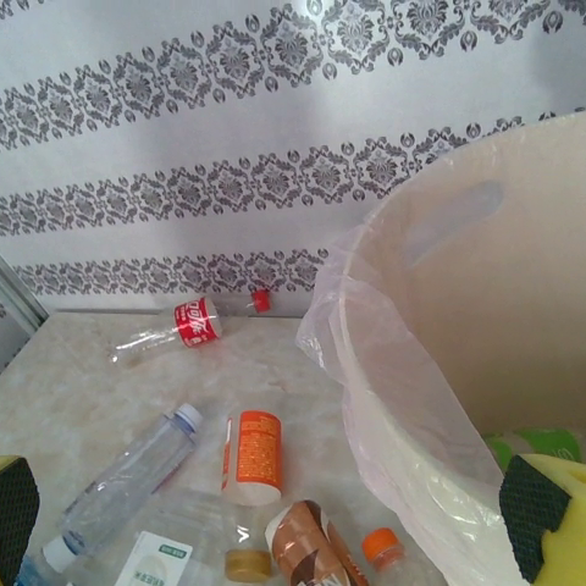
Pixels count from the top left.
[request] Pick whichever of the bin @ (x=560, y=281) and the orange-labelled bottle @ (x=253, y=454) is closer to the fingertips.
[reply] The bin.
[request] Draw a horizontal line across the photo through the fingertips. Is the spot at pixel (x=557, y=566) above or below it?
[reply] Below.
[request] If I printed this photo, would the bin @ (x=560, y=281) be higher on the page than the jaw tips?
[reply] Yes.
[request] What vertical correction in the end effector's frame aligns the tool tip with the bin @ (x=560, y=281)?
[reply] 6.4 cm down.
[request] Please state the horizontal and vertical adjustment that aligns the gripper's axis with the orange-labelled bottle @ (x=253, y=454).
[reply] 1.3 cm to the left, 26.4 cm down.
